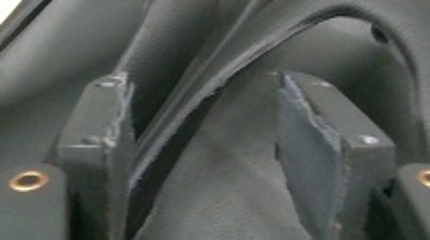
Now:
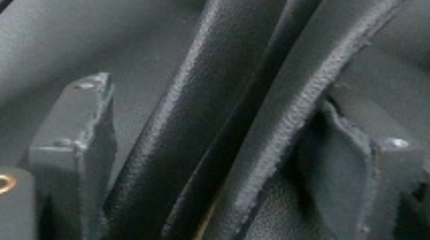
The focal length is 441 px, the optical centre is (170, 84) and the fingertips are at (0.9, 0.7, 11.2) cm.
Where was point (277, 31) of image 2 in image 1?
[219, 48]
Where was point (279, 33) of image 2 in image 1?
[219, 49]
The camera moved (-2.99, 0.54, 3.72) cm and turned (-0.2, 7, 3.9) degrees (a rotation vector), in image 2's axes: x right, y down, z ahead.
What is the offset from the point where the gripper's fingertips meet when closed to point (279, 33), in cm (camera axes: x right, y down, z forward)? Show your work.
In image 1: (219, 49)
Lens distortion: small
Corrected for the turn = (219, 49) rotated by (0.2, -7, -3.9) degrees = (162, 46)
Disparity in x = 162 − 279 = -117 px
Pixels from centre = 162 − 170 = -8 px
Depth = (focal length × move right − pixels from centre × move ahead) ÷ disparity = (441 × (-2.99) − (-8) × 3.72) ÷ (-117) = (-1318.59 − (-29.76)) ÷ (-117) = -1288.83 ÷ (-117) = 11.0 cm
Right of the camera = (x − centre x) × depth ÷ focal length = (279 − 170) × 11.0 ÷ 441 = 2.7 cm
Down from the camera = (y − centre y) × depth ÷ focal length = (33 − 84) × 11.0 ÷ 441 = -1.3 cm
Offset = (right, down, depth) − fingertips = (2.7, -1.3, 11.0) − (0.9, 0.7, 11.2) = (1.8, -2.0, -0.2) cm
Between the fingers? no
